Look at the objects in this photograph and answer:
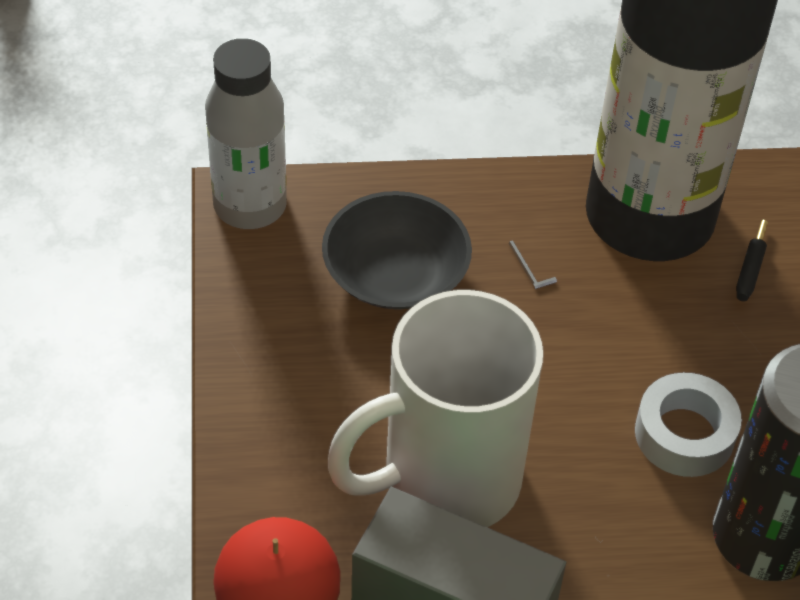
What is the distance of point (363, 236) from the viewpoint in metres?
0.96

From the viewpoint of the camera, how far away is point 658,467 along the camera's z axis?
0.88 meters

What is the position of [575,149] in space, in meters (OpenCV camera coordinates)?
(0.212, -0.181, 2.055)

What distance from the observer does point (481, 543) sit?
777mm

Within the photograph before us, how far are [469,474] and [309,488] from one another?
98mm

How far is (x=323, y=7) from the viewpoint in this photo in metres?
2.19

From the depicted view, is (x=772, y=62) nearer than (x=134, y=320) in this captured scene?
No

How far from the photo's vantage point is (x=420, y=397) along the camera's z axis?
0.77 meters

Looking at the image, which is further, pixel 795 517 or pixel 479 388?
pixel 479 388

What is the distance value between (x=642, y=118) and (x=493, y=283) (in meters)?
0.13

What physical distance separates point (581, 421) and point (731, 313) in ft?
0.38

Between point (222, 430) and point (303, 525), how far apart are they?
105mm

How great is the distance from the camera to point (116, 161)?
2.02m

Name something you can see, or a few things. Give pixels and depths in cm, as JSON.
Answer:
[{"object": "plug", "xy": [752, 264], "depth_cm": 95.2}]

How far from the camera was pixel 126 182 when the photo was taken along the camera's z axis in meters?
2.00

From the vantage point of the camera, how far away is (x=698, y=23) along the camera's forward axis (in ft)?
2.70

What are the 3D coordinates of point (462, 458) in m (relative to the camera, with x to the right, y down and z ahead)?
(0.029, 0.074, 0.797)

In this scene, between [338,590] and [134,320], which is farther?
[134,320]
